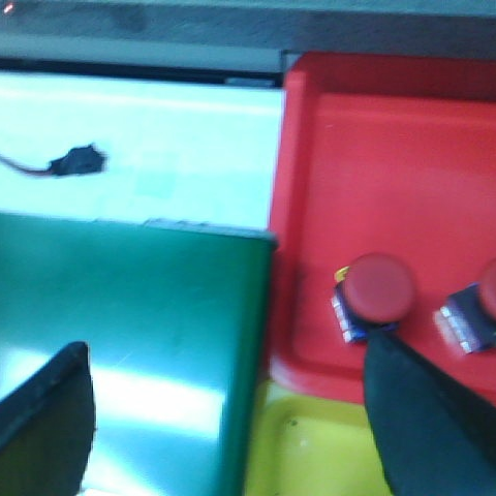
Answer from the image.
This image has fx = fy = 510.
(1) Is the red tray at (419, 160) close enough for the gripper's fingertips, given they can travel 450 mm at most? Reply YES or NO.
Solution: YES.
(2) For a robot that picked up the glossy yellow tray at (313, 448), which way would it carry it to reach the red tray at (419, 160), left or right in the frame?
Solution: Right.
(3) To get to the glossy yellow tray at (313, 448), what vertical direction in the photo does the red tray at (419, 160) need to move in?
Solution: Down.
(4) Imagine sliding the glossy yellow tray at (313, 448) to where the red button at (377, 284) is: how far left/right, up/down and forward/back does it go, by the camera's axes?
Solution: Right 26 mm, up 104 mm, back 46 mm.
